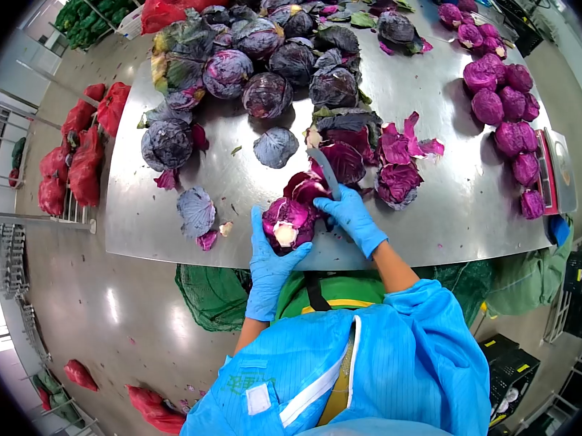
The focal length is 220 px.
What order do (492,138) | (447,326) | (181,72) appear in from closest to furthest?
(447,326) → (181,72) → (492,138)

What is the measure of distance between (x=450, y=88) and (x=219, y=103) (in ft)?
2.255

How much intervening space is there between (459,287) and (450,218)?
0.597 m

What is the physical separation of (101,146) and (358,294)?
7.618ft

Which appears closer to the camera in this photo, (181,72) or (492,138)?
(181,72)

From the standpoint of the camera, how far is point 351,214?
37.7 centimetres

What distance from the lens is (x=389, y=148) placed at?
1.483 feet

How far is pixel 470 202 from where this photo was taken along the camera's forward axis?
0.443 meters

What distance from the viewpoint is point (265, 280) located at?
373 millimetres

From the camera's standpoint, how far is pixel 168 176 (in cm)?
52.6

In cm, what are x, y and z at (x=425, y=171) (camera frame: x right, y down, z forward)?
(32.3, -11.2, 45.9)

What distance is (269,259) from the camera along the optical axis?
15.20 inches

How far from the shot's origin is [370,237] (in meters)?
0.361

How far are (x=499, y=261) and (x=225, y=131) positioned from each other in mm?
1249

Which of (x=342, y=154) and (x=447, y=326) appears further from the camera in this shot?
(x=342, y=154)

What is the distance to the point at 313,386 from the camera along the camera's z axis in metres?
0.157

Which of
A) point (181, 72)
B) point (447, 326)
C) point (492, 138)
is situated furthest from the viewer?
point (492, 138)

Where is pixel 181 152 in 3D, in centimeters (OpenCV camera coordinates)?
(-25.0, -14.7, 45.0)

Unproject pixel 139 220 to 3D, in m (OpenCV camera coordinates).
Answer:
(-0.440, 0.009, 0.540)

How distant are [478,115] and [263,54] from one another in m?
0.608

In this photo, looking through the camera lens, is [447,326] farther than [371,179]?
No

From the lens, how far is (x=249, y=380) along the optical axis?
19.4 centimetres

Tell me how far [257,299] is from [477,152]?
674 millimetres
